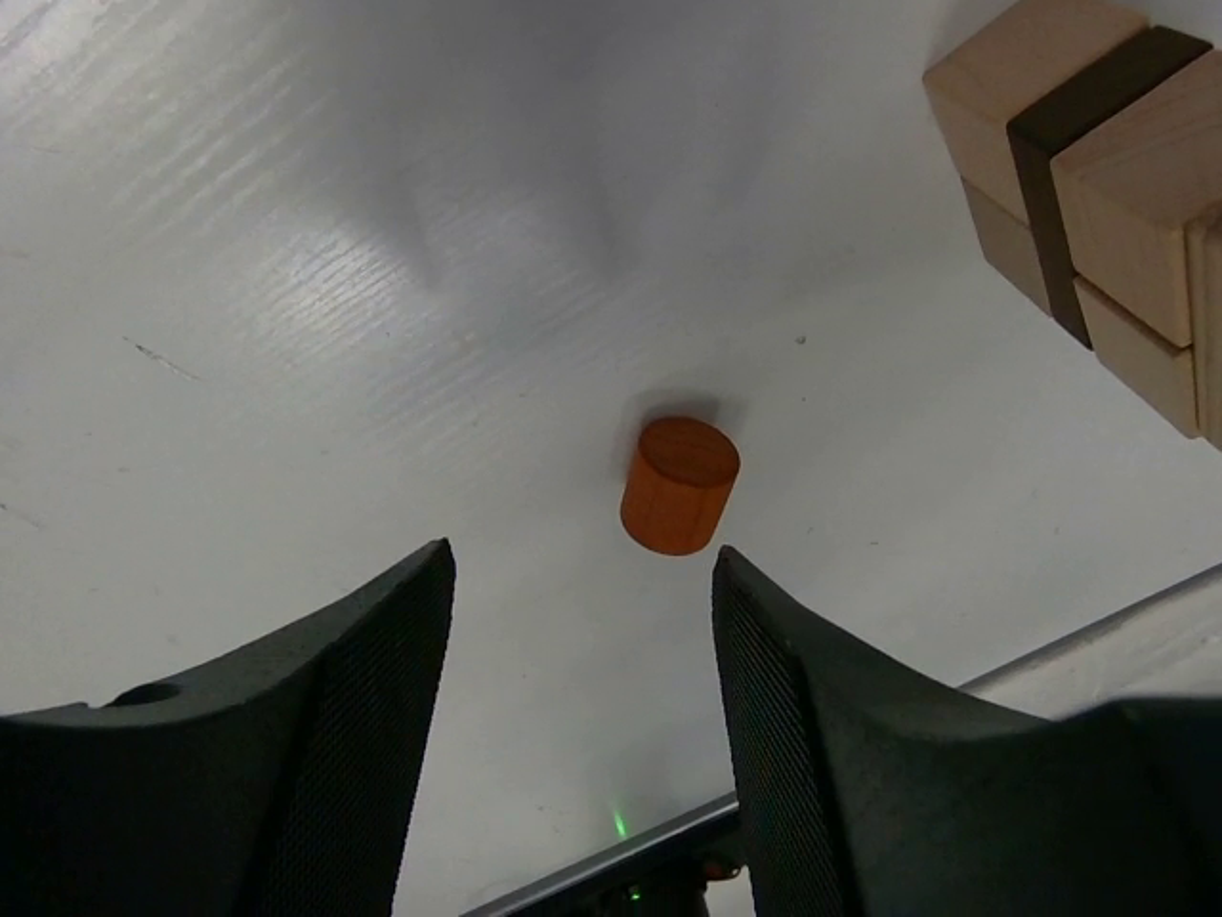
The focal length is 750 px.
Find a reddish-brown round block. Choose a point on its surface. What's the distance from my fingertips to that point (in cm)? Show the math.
Where the fingertips would meet: at (578, 552), depth ≈ 14.9 cm
Reddish-brown round block: at (684, 463), depth ≈ 20.7 cm
Forward = object depth - fingertip depth = 20.7 - 14.9 = 5.8 cm
Right of the fingertips ≈ 2.7 cm
Down from the fingertips ≈ -1.8 cm
Distance = sqrt(forward^2 + right^2 + down^2) = sqrt(5.8^2 + 2.7^2 + (-1.8)^2) = 6.6 cm
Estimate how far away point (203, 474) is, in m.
0.199
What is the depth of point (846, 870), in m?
0.066
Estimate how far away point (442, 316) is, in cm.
18.1
